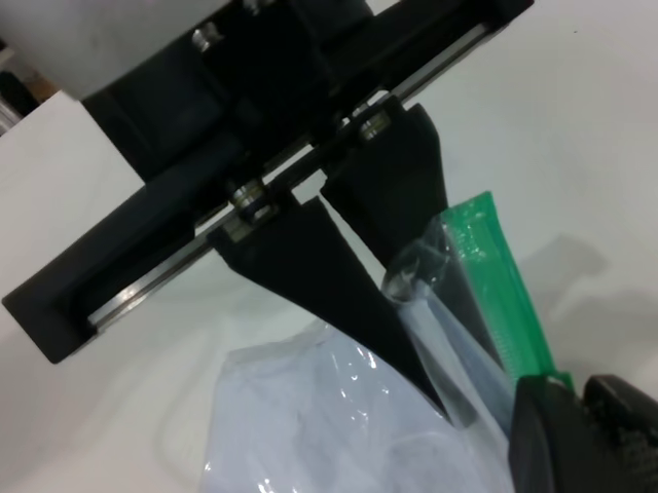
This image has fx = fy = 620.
Hey, which is nearer the camera, the zipper located at (495, 278) or the point at (238, 423)? Tell me briefly.
Answer:
I'd say the zipper located at (495, 278).
The point at (466, 74) or the point at (614, 396): which one is nearer the camera? Tell me briefly.
Answer:
The point at (614, 396).
At what distance from the camera does the point at (327, 477) appear? Tell me briefly.
Answer:
Depth: 25.6 centimetres.
Camera-wise, the point at (189, 401) or the point at (35, 238), which is closer? Tell me briefly.
Answer:
Pretty sure it's the point at (189, 401).
What's the range from the camera to the point at (631, 125)? Tell me briefly.
Answer:
28.9 centimetres or so.
What's the straight distance from the point at (327, 477) over to the point at (238, 423)? Tell me briefly.
Answer:
I'd say 5.5 centimetres.
